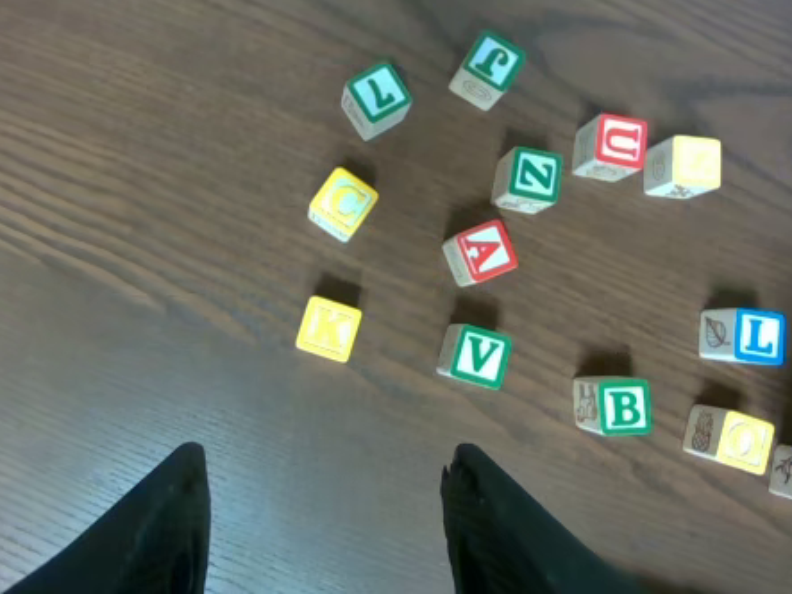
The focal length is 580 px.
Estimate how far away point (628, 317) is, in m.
0.363
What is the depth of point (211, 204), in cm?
35.5
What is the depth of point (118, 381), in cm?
34.1
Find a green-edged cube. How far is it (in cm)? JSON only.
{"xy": [526, 181], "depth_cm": 33.7}
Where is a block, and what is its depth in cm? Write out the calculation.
Position in the image: (494, 59)
Opposite edges: (465, 57), (509, 85)
Size in pixels = sqrt((509 - 465)^2 + (85 - 57)^2) = 52 px
Physical size ≈ 3.1 cm
Depth = focal length * physical size / size in pixels = 580 * 3.1 / 52 = 34.6 cm
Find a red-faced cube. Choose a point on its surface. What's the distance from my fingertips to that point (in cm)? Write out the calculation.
Where the fingertips would meet: at (316, 478), depth ≈ 9.5 cm
Red-faced cube: at (480, 251), depth ≈ 33.1 cm
Forward = object depth - fingertip depth = 33.1 - 9.5 = 23.6 cm
Right of the fingertips ≈ 9.0 cm
Down from the fingertips ≈ -4.6 cm
Distance = sqrt(forward^2 + right^2 + down^2) = sqrt(23.6^2 + 9.0^2 + (-4.6)^2) = 25.7 cm
